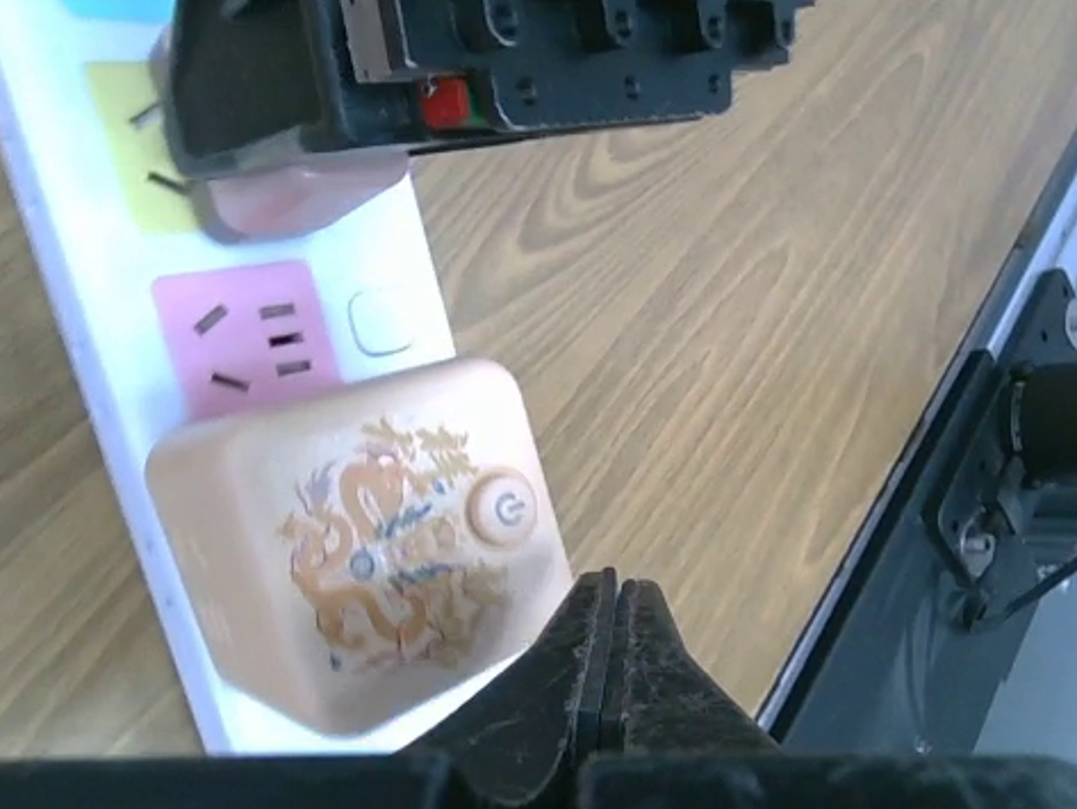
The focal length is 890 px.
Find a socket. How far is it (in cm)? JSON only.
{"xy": [247, 333], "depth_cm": 19.4}
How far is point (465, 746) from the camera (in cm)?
7.9
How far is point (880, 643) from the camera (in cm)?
39.1
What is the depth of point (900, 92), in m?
0.412
